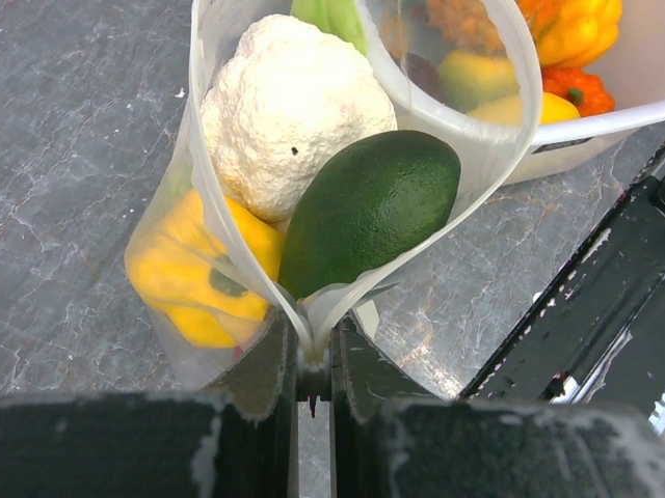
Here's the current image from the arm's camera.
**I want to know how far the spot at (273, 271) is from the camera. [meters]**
0.205 meters

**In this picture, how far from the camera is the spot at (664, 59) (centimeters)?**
35.2 centimeters

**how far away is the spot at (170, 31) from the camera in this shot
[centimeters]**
41.8 centimeters

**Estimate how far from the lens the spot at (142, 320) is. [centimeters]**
33.8 centimeters

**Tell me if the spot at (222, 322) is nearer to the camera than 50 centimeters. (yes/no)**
Yes

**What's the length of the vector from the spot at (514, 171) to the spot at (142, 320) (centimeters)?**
31.0 centimeters

